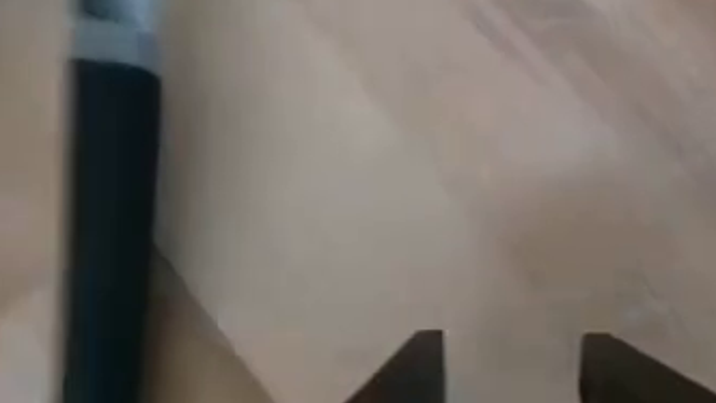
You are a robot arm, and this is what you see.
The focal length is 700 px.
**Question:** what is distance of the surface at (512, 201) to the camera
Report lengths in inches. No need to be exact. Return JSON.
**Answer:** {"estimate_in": 4}

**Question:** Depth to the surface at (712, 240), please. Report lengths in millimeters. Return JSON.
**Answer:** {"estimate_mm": 100}

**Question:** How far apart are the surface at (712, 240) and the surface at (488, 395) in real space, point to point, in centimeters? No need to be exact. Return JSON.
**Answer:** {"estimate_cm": 4}

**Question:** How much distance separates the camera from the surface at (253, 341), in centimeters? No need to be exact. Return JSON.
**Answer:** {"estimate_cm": 12}

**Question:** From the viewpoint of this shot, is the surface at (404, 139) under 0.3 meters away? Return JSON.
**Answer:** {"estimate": true}

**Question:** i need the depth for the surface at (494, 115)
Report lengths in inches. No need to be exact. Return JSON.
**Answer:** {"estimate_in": 4}

